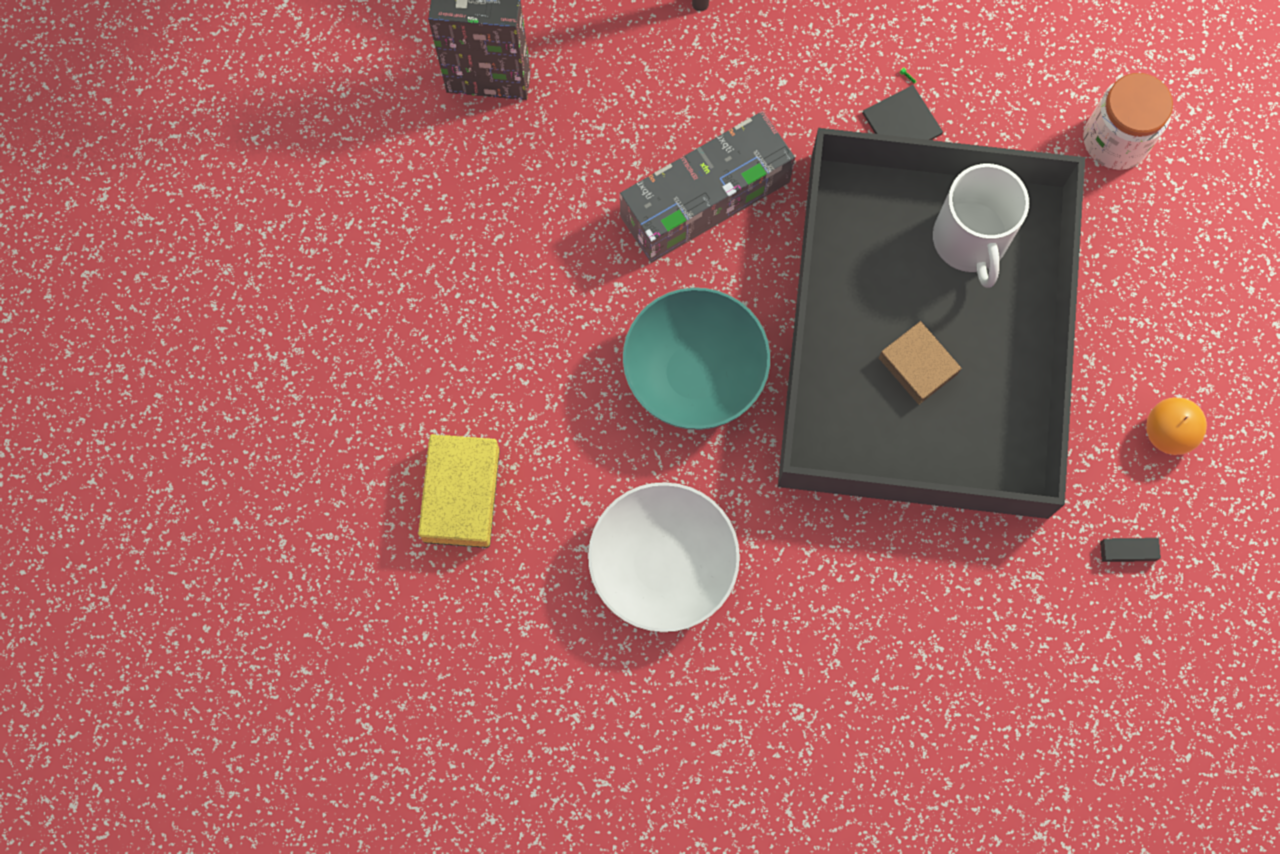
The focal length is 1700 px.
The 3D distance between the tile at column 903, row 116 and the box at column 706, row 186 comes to 0.27 metres.
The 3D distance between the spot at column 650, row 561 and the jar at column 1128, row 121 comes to 0.72 metres.
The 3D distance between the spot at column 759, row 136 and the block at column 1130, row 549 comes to 0.61 metres.
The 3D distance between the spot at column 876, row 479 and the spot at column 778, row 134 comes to 0.41 metres.
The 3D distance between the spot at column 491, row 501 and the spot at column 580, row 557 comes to 0.12 metres.
